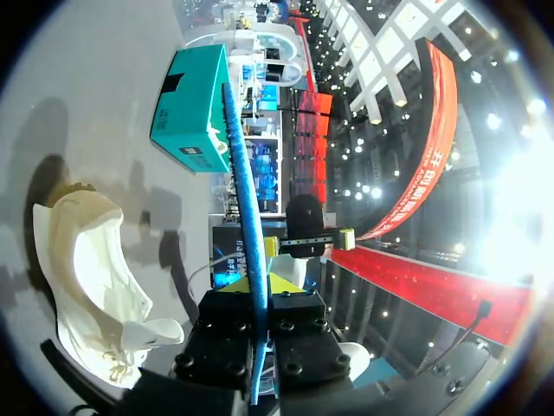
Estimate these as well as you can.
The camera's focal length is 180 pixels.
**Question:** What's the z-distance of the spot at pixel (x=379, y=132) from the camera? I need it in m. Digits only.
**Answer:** 4.98

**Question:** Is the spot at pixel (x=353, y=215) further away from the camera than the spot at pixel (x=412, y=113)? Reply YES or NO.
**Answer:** YES

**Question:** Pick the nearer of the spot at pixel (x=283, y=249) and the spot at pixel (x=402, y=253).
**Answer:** spot at pixel (x=283, y=249)

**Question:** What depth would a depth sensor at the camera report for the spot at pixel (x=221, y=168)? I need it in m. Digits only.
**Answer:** 0.63

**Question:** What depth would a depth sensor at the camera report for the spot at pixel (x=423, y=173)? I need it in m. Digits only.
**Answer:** 3.06

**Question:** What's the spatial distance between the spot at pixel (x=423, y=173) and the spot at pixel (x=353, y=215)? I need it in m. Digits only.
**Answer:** 3.44

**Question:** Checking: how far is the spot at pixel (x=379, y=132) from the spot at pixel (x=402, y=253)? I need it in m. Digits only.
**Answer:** 3.94

